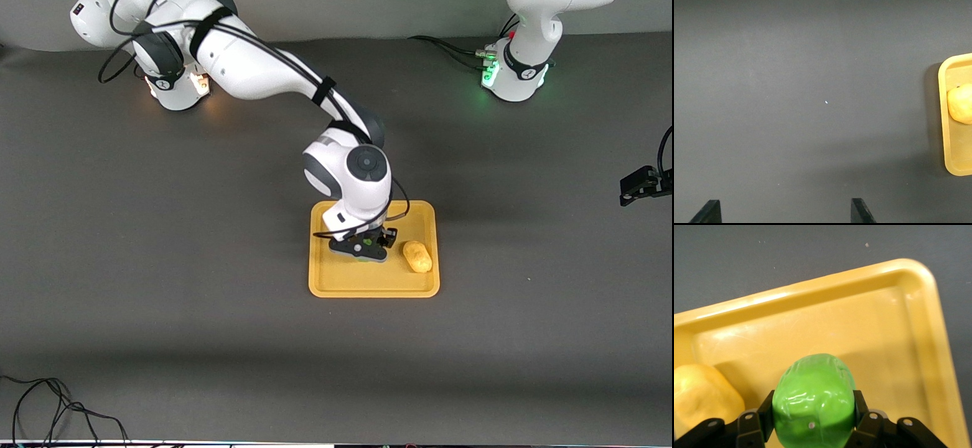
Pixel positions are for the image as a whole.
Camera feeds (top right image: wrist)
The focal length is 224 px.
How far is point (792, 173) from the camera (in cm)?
52.4
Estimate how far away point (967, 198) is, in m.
0.52
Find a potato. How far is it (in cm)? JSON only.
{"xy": [965, 103], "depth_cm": 45.0}
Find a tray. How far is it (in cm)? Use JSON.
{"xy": [960, 156], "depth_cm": 50.3}
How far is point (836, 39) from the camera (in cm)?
48.5
